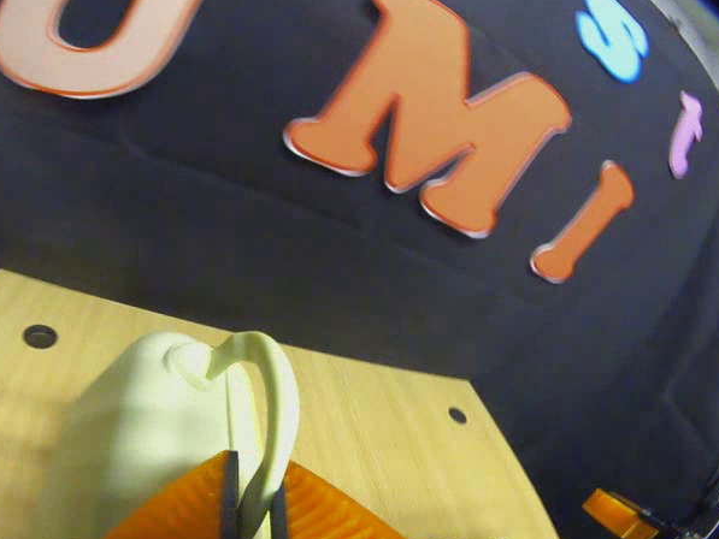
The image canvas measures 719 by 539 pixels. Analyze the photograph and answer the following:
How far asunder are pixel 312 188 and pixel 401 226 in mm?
145

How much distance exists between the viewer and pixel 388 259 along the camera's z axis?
0.573m

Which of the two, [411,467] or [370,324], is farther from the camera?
[370,324]

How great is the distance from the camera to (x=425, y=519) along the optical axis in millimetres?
461

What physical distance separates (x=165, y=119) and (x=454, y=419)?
0.768 metres

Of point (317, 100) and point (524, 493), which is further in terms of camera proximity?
point (524, 493)

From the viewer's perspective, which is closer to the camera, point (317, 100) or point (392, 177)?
point (317, 100)

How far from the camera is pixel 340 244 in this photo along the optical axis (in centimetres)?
53.1

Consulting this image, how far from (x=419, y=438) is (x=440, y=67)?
2.090 feet

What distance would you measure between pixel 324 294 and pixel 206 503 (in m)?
0.516

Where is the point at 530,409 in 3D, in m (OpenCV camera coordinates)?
(0.506, 0.418, 0.946)

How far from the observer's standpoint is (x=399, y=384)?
0.737m

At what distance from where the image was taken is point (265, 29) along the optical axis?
325mm

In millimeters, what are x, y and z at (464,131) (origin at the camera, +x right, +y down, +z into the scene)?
(144, -197, 457)

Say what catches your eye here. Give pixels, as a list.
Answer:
- pale yellow suitcase lid (134, 443)

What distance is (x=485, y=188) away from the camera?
0.522m

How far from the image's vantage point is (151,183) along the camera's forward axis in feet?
1.294

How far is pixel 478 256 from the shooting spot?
61.6cm
